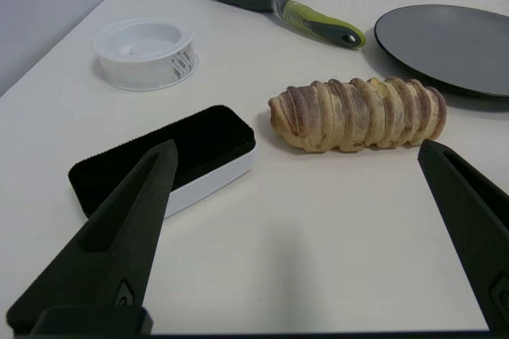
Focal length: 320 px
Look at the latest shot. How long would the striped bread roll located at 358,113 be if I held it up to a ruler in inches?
5.7 inches
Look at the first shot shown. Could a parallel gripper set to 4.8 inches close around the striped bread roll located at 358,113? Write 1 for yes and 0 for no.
1
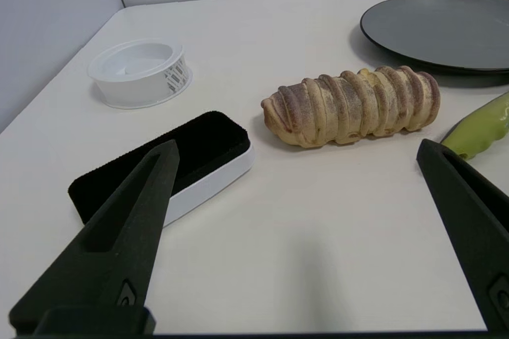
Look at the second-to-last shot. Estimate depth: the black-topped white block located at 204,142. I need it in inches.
9.0 inches
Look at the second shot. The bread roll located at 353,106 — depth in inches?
9.7 inches
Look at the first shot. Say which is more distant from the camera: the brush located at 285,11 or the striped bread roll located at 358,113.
the brush
